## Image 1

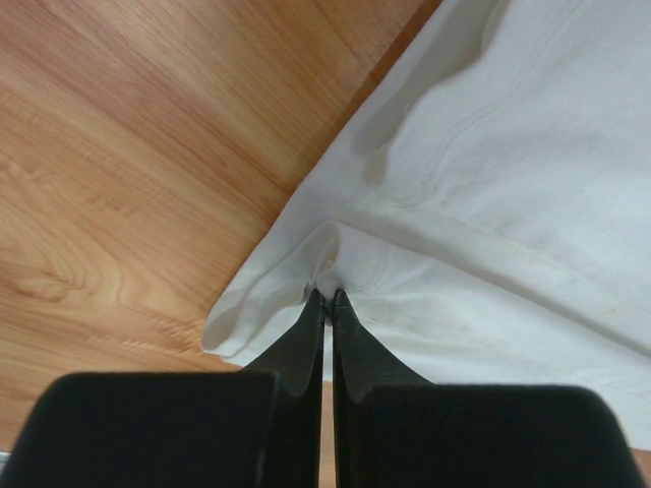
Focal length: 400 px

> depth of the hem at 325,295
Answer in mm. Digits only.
141
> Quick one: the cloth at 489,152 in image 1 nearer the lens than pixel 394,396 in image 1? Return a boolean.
False
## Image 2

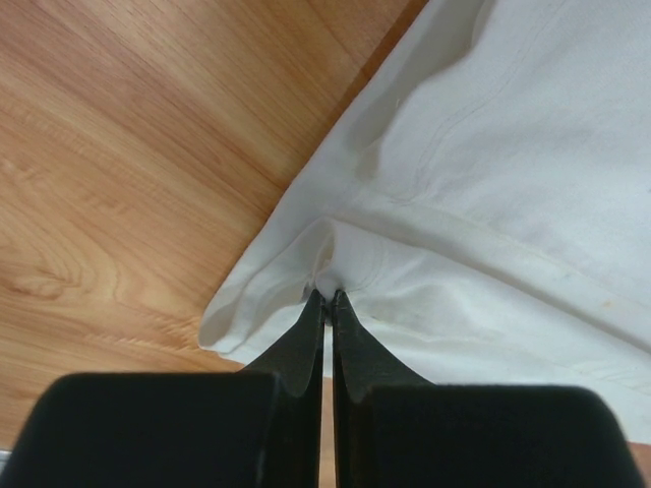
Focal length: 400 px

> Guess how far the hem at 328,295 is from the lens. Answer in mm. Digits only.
141
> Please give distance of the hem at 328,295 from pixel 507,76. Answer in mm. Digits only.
86
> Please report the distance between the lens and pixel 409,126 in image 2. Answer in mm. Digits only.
107
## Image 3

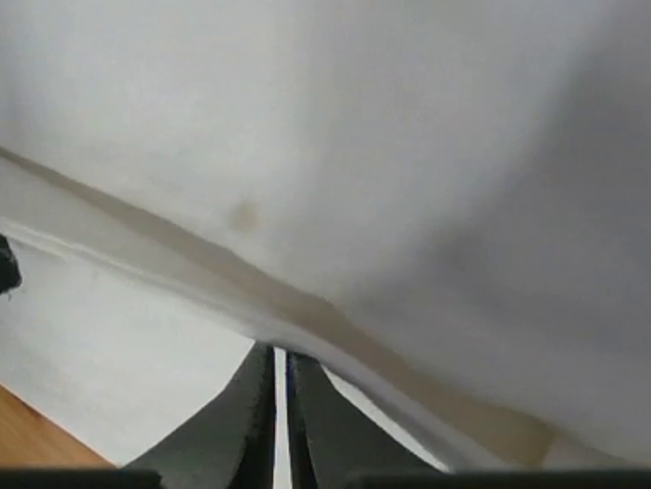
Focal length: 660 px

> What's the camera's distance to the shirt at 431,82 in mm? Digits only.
101
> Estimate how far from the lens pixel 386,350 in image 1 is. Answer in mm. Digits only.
91
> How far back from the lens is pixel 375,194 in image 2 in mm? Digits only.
124
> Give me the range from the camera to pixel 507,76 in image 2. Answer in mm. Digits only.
101
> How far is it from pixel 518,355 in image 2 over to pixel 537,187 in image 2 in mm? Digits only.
107
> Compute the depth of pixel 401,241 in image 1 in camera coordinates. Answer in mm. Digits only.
139
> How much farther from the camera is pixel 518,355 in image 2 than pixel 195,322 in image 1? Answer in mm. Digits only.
35
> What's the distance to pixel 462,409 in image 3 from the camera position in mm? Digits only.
124
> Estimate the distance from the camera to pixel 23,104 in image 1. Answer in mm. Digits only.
96
